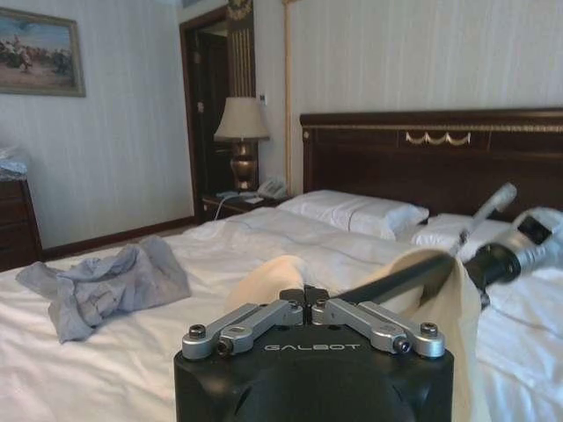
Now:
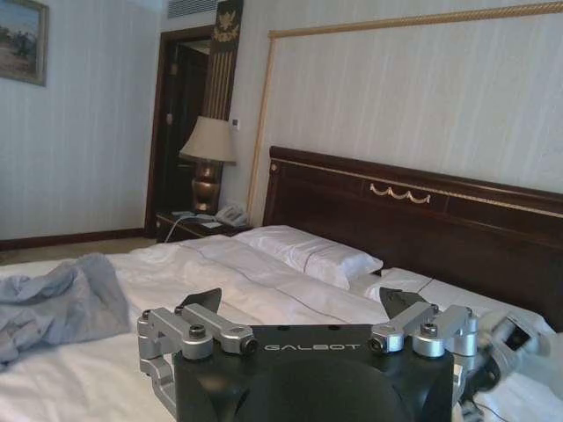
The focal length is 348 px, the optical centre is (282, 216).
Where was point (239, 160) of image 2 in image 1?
[272, 134]
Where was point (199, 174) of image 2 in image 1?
[236, 154]
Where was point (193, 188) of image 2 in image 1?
[233, 169]
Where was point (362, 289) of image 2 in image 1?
[408, 238]
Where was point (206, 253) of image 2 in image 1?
[251, 224]
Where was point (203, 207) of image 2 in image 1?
[245, 185]
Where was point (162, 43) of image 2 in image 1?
[181, 34]
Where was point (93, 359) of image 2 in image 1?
[163, 319]
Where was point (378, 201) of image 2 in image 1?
[416, 150]
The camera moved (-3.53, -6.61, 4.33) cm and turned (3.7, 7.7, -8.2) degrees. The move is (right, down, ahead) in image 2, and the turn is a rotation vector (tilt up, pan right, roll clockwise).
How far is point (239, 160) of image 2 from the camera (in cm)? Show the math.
In image 1: (272, 134)
Lens distortion: small
Without the rotation = (272, 134) rotated by (-3.7, -7.7, 8.2) degrees = (236, 153)
Parallax in y = 153 - 160 = -7 px, too small to triangulate
Depth by eye: about 280.4 cm
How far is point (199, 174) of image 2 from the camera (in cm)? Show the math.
In image 1: (236, 154)
Lens distortion: small
Without the rotation = (236, 154) rotated by (-3.7, -7.7, 8.2) degrees = (196, 166)
Parallax in y = 166 - 174 = -8 px, too small to triangulate
Depth by eye: about 271.4 cm
